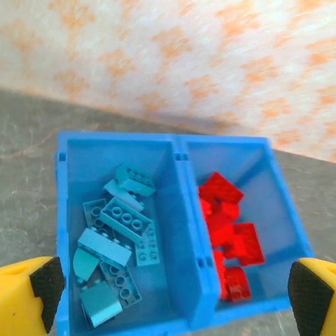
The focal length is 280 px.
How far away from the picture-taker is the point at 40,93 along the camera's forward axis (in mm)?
493

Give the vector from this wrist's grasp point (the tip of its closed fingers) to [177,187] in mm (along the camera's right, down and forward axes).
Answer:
(9, -11, 256)

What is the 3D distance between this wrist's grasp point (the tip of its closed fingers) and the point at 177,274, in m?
0.271

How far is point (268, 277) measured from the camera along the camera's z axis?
39.9cm

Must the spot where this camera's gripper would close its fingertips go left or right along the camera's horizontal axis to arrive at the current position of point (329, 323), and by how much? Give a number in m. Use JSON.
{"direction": "right", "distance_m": 0.040}

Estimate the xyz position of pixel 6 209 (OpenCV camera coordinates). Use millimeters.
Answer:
(-221, 57, 377)

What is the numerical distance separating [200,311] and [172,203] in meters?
0.132

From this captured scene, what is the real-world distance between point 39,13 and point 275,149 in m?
0.494

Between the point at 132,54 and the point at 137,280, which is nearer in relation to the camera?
the point at 137,280

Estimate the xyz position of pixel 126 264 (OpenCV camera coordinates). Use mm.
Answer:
(-54, 126, 358)

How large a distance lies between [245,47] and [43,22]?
11.50 inches

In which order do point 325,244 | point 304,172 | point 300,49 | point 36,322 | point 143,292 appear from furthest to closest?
1. point 304,172
2. point 325,244
3. point 300,49
4. point 143,292
5. point 36,322

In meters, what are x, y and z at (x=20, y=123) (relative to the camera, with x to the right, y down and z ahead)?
(-0.239, -0.072, 0.448)

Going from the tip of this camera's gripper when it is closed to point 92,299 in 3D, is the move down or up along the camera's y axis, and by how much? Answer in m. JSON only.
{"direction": "down", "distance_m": 0.109}

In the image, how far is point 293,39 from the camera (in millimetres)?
385

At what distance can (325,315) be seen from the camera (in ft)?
0.239

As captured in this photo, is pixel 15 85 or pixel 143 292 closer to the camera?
pixel 143 292

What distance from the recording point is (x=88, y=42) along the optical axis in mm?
409

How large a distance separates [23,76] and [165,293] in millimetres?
418

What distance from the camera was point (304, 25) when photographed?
36.6 centimetres

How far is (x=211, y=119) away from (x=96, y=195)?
10.26 inches

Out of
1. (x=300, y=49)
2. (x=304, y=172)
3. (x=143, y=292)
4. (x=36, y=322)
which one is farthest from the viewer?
(x=304, y=172)

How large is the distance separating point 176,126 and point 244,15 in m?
0.238

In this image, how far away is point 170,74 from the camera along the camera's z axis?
0.448 metres

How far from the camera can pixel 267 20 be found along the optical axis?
36.3cm

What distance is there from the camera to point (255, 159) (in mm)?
440

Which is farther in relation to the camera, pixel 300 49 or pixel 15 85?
pixel 15 85
